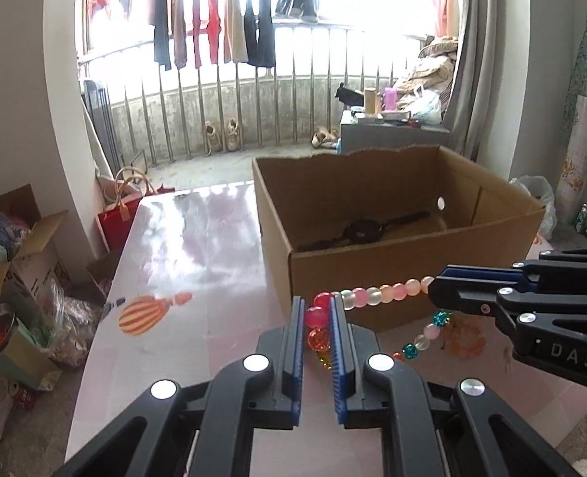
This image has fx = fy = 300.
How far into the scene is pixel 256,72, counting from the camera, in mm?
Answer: 1792 millimetres
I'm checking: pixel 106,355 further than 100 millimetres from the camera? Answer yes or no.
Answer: yes
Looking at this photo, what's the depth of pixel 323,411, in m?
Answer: 0.189 metres
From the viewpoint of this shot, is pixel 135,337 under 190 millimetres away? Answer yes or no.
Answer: no
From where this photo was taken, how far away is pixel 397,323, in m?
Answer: 0.249 metres
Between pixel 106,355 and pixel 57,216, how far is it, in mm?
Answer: 808 millimetres
